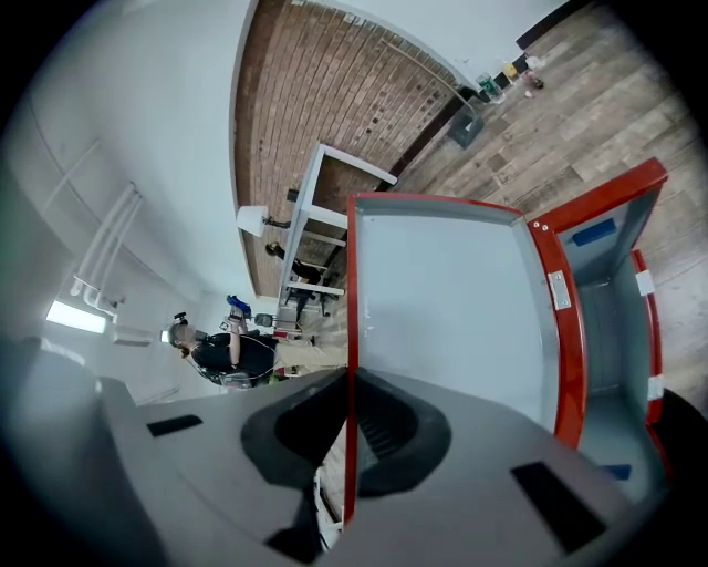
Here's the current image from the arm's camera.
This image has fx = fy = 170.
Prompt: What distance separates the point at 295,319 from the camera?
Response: Approx. 4.41 meters.

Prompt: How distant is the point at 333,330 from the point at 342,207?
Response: Approx. 1.44 meters.

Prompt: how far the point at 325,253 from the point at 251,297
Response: Approx. 2.97 meters.

